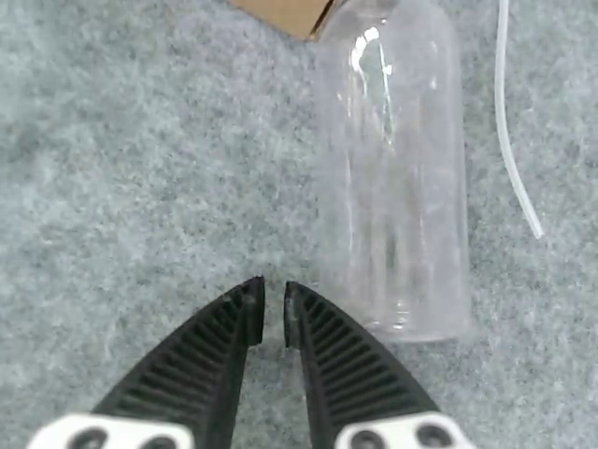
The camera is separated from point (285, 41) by 14 cm.
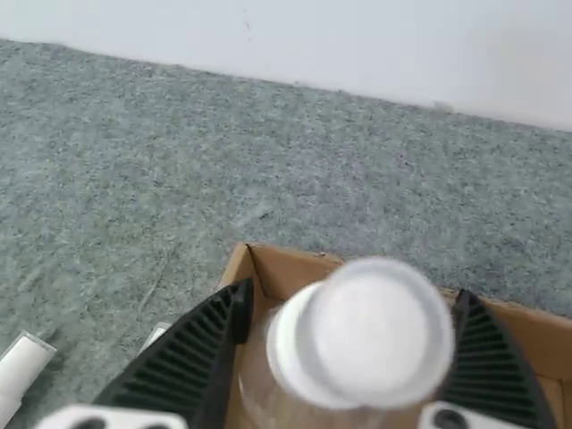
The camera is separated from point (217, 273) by 32 cm.
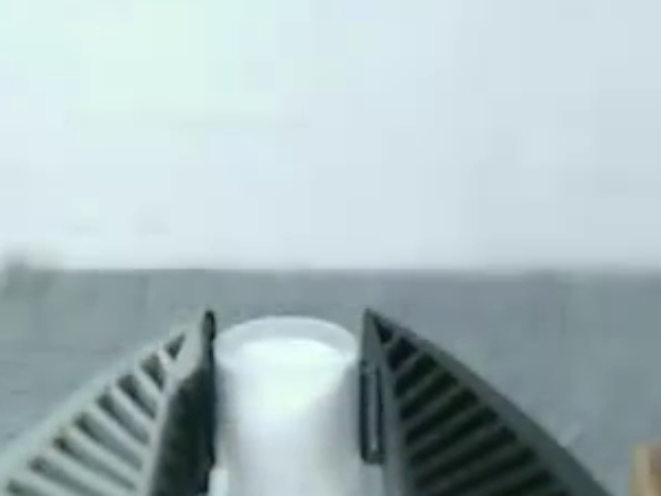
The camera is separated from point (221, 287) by 55 cm.
